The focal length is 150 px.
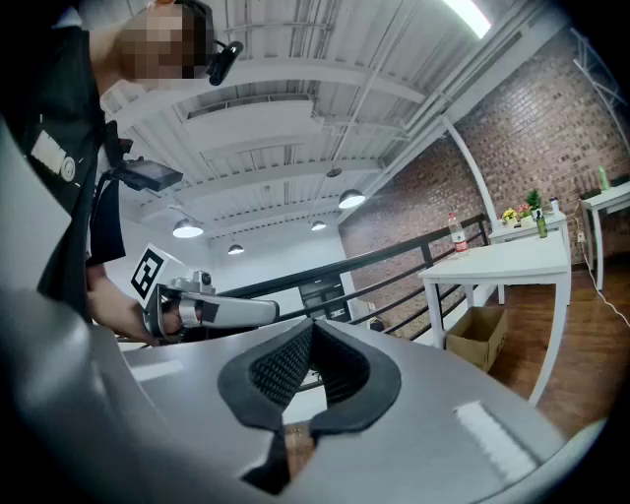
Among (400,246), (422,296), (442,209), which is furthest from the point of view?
(422,296)

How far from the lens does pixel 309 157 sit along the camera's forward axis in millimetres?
2587

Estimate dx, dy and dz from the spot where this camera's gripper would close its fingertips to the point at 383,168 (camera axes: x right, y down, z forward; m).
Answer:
(1.594, -1.892, 2.955)

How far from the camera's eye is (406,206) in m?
2.845

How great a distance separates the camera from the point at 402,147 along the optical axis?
2478mm

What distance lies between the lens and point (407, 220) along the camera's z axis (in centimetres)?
292.7

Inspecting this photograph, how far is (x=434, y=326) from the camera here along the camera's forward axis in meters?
0.773

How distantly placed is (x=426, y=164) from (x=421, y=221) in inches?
42.70

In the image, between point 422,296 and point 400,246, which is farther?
point 422,296

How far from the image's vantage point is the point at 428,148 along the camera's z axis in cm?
190.5

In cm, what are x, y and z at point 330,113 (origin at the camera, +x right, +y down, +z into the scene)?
(20.9, -186.4, 165.4)

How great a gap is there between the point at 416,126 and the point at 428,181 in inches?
38.38

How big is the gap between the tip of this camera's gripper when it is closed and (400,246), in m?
1.097

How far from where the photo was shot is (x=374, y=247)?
4.366 m

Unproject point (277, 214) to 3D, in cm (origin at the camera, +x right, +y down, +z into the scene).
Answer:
(-114.7, -101.1, 434.4)

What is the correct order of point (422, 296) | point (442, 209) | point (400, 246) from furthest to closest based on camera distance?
point (422, 296) → point (442, 209) → point (400, 246)

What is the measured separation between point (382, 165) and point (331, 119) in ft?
6.472

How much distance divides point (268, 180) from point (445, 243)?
11.275ft

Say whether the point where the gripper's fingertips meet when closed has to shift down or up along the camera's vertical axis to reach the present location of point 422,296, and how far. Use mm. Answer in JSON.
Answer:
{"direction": "down", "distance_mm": 1073}

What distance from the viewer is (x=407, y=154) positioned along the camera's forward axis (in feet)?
7.490

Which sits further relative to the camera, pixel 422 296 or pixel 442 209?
pixel 422 296

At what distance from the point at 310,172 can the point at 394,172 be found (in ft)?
5.986

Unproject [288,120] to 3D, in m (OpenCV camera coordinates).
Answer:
(-0.301, -1.457, 1.390)

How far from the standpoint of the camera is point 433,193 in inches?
84.26

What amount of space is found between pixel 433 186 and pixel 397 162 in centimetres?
92.3
